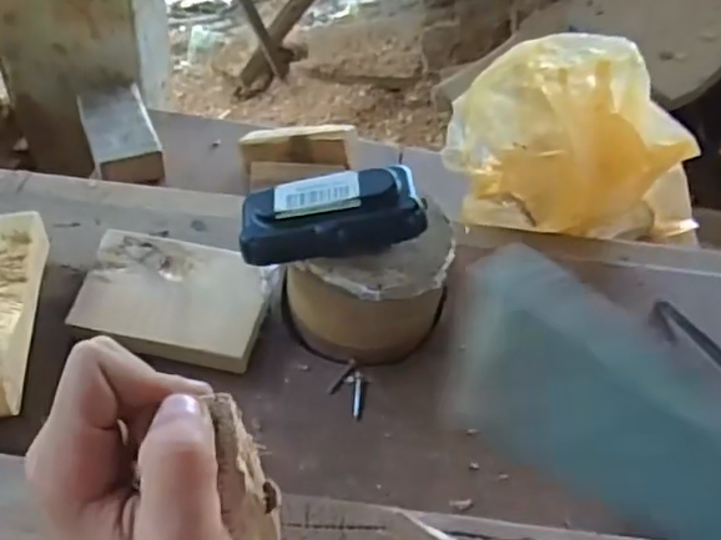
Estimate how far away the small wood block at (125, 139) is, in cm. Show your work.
Opposite edges: (109, 87), (133, 183)
Actual span ~ 9.8 cm
Span in pixels = sqrt((133 - 109)**2 + (183 - 87)**2) = 99 px
Focal length ~ 710 px
Depth = focal length * actual span / span in pixels = 710 * 9.8 / 99 = 70.3 cm
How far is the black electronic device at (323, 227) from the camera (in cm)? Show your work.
Opposite edges: (239, 238), (424, 204)
Actual span ~ 11.0 cm
Span in pixels = sqrt((424 - 239)**2 + (238 - 204)**2) = 188 px
Depth = focal length * actual span / span in pixels = 710 * 11.0 / 188 = 41.5 cm
